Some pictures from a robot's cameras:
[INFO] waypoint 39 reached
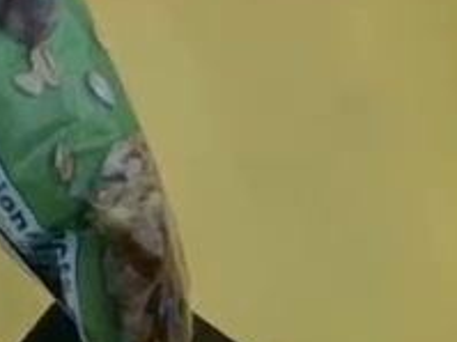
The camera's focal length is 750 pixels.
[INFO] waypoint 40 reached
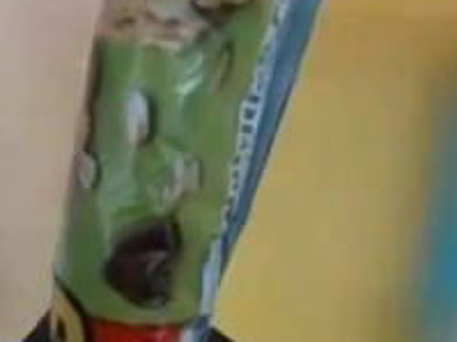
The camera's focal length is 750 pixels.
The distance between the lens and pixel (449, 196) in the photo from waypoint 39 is 7.8 inches.
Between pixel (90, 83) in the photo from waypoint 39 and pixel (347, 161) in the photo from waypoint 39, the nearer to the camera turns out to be pixel (90, 83) in the photo from waypoint 39.
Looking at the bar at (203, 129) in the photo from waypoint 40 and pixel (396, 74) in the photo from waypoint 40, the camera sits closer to the bar at (203, 129) in the photo from waypoint 40.
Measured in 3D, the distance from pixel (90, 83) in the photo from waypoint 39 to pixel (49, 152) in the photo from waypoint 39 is 0.3 inches.
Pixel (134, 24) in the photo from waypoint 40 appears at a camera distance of 2.5 inches.
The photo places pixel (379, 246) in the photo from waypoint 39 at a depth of 7.5 inches.
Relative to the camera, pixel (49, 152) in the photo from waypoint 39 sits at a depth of 2.9 inches.
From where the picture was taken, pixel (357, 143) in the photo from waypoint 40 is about 11.0 inches away.
